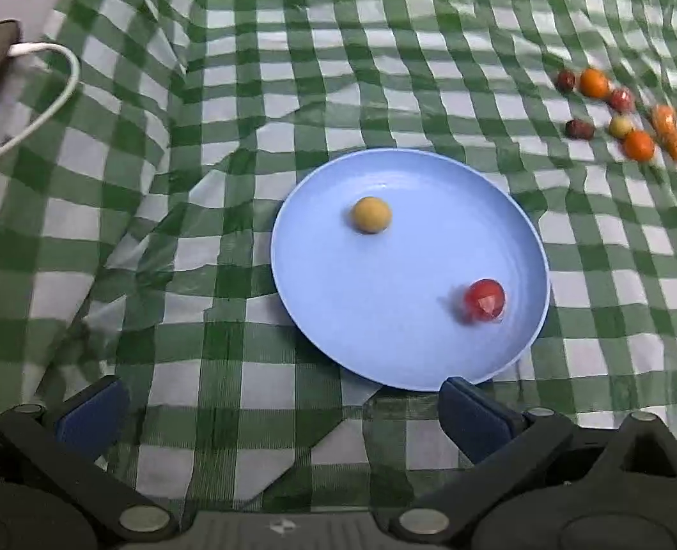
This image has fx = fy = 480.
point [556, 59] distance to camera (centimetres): 49.5
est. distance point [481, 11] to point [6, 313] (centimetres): 59.1
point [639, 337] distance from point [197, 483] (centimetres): 33.1
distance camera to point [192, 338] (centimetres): 29.4
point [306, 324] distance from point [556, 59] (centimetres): 45.9
